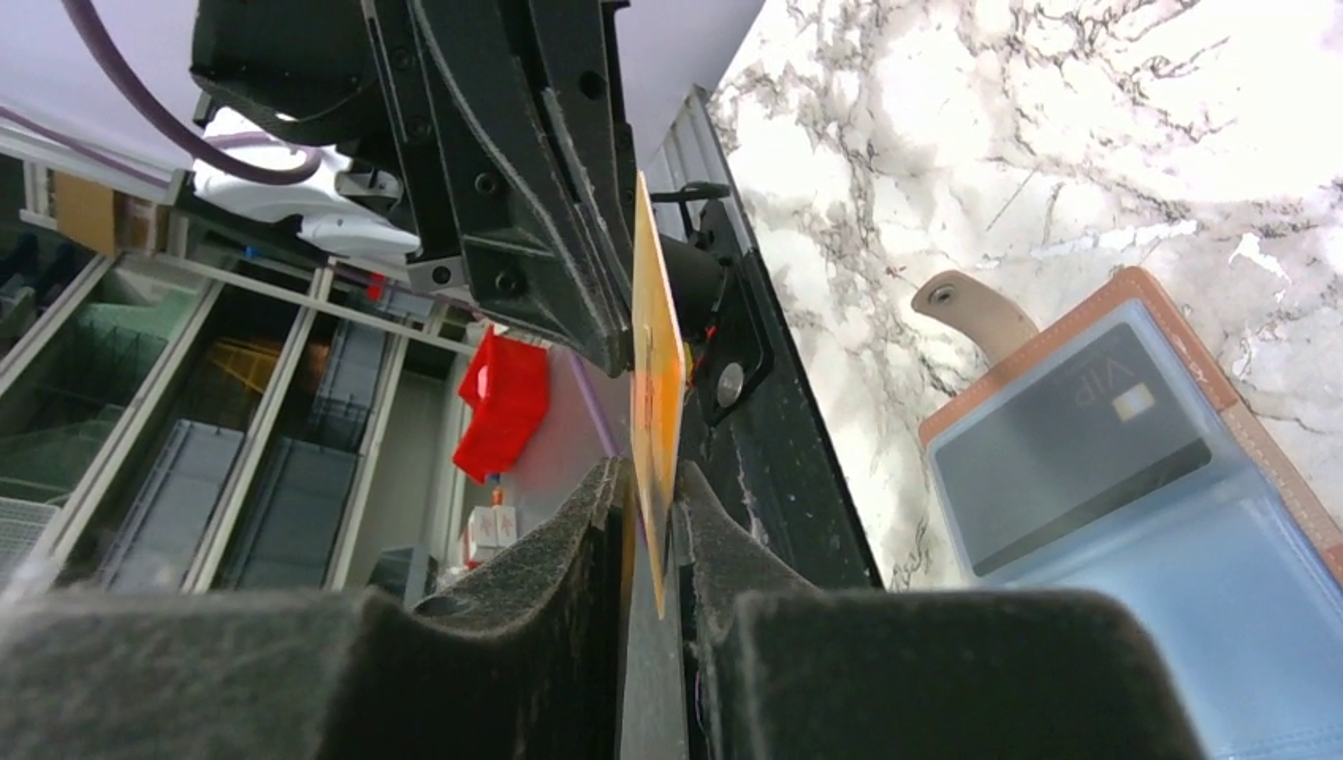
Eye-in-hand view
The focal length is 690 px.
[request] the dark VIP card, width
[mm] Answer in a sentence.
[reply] The dark VIP card has a width of 52 mm.
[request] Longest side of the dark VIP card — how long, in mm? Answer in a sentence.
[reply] Lengthwise, the dark VIP card comes in at around 83 mm.
